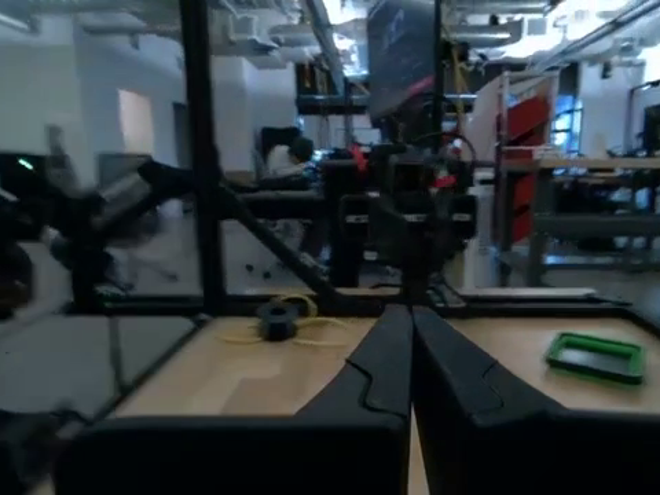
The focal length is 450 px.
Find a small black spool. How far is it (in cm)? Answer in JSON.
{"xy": [277, 314], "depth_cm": 71.6}
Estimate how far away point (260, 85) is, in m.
5.311
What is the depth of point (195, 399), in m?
0.512
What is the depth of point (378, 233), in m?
0.581
